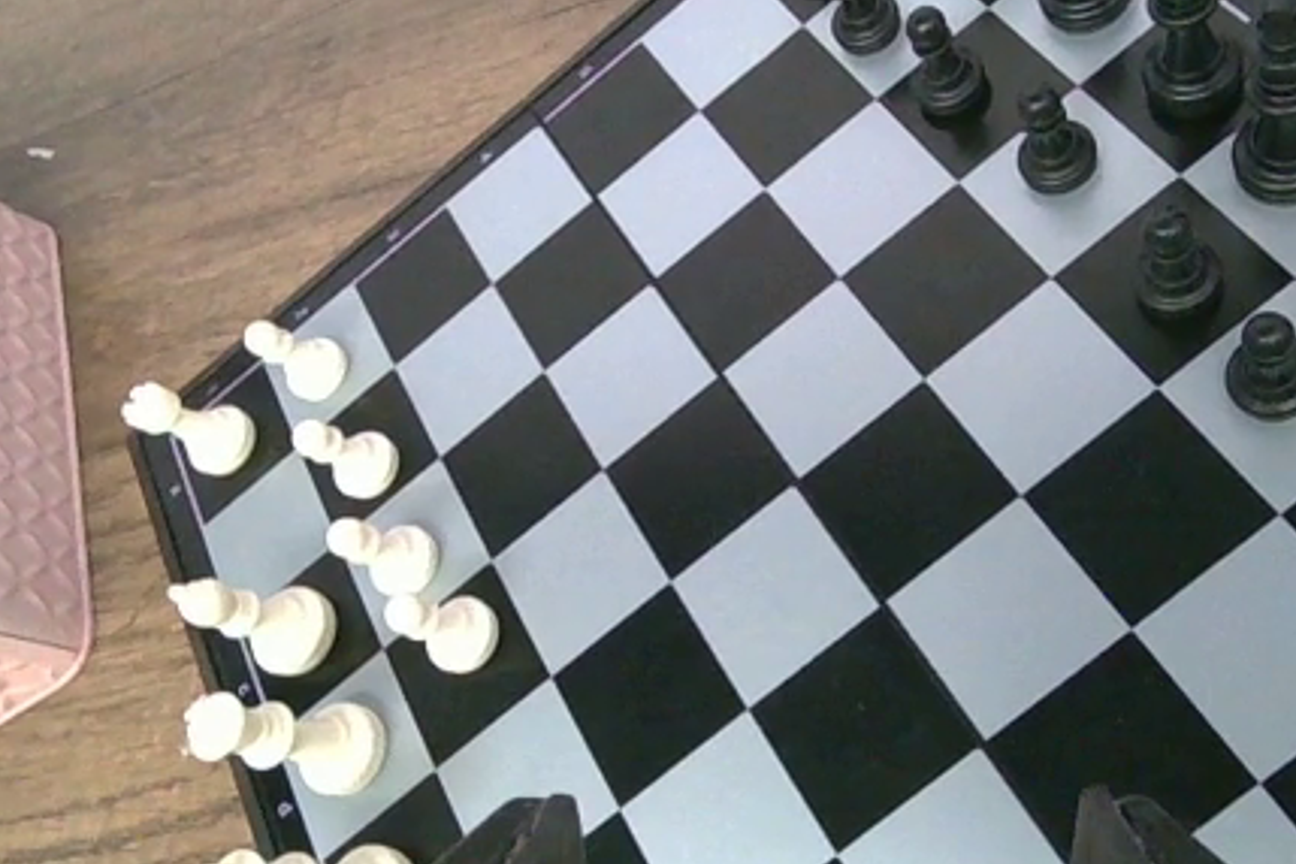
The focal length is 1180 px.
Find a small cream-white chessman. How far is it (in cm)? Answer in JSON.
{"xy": [339, 741], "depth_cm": 24.0}
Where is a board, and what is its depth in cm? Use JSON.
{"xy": [868, 545], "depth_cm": 22.5}
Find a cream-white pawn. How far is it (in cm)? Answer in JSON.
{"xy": [219, 433], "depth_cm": 28.9}
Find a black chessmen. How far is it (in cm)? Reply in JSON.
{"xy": [1291, 137], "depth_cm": 20.6}
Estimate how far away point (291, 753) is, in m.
0.233
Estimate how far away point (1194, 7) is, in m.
0.209
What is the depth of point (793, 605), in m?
0.225
